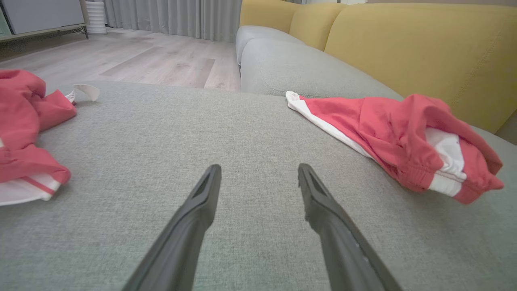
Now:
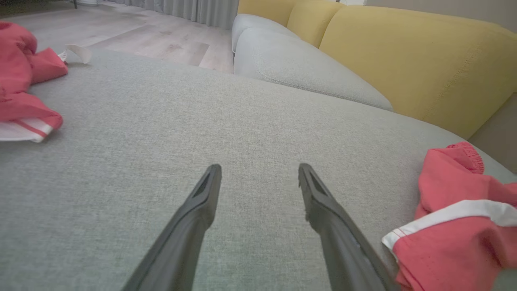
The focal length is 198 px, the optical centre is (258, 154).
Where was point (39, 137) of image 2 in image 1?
[47, 195]
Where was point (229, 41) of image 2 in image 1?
[234, 53]
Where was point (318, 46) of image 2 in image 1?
[323, 49]
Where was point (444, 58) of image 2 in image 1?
[462, 49]
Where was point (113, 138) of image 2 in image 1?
[123, 186]
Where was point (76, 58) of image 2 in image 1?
[85, 97]
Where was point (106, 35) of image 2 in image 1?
[117, 61]
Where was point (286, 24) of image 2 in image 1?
[288, 31]
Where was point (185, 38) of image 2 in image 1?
[191, 55]
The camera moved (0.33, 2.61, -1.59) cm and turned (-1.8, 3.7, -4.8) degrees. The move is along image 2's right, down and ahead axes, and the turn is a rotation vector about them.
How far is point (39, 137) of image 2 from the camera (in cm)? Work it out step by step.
In image 1: (47, 195)
Lens distortion: too large to triangulate
Estimated depth ≈ 14.5 cm
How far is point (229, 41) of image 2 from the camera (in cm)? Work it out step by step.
In image 1: (234, 53)
Lens distortion: small
Without the rotation = (234, 53) rotated by (1.8, -3.7, 4.8) degrees = (229, 42)
Shift in y = 42 − 41 = 1 px, too small to triangulate
Estimated depth ≈ 254.9 cm
